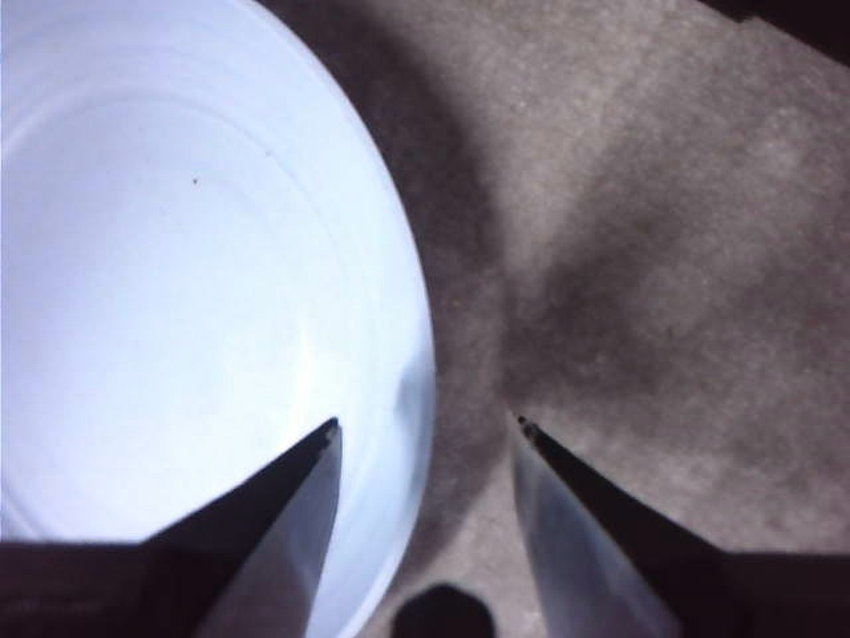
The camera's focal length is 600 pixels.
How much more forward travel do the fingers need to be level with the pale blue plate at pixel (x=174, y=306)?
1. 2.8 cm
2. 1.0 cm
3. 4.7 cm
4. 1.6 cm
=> 3. 4.7 cm
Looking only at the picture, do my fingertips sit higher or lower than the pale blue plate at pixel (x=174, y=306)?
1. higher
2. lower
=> 2. lower
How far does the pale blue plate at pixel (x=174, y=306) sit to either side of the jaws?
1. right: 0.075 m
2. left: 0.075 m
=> 2. left: 0.075 m
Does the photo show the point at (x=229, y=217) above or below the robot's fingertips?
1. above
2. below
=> 1. above
